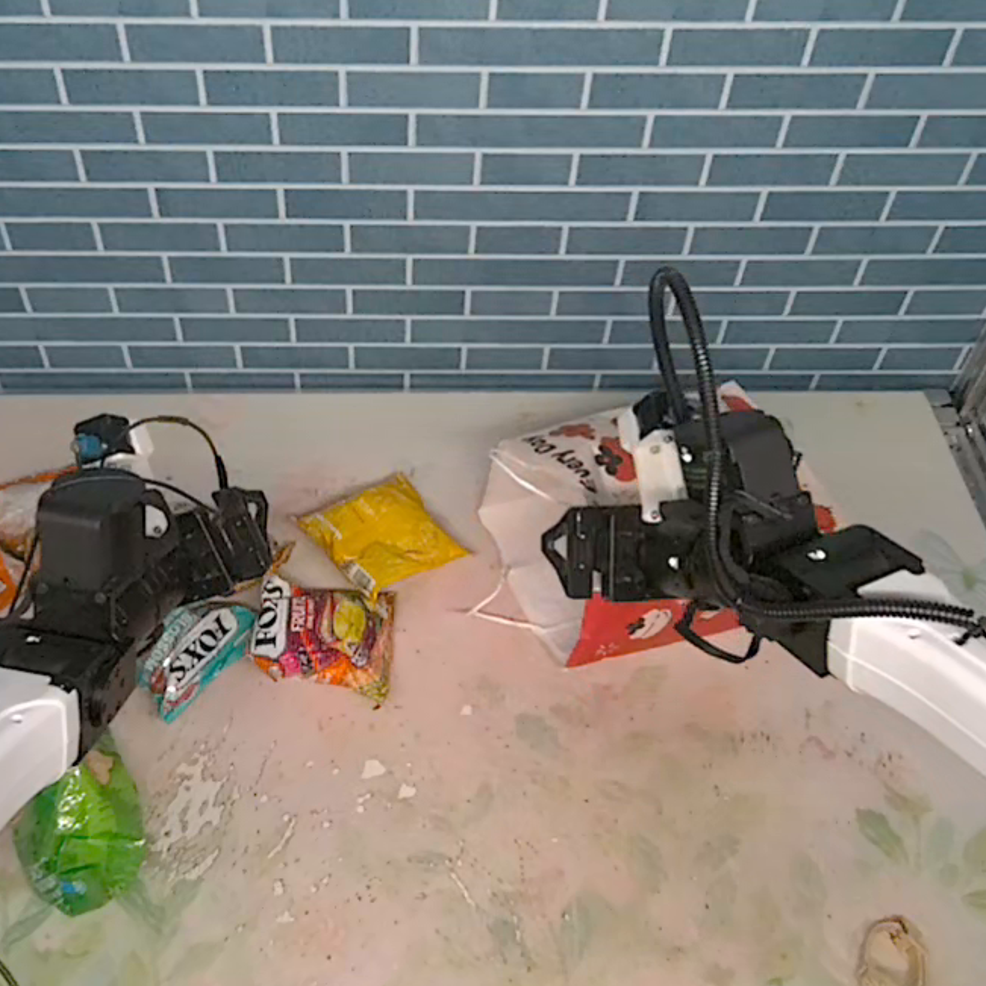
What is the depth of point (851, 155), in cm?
105.8
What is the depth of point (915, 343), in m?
1.239
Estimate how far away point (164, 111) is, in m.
1.020
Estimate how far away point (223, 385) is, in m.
1.279
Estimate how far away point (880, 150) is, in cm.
105.4
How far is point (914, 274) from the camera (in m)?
1.160
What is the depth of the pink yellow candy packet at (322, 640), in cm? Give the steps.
Real size ≈ 12.7 cm
Edges: (252, 632), (392, 647)
Apparent size = √((392 − 252)² + (647 − 632)²) = 141 px
Focal length ≈ 1110 px
Distance from the camera = focal length × real size / apparent size = 1110 × 12.7 / 141 = 100.0 cm
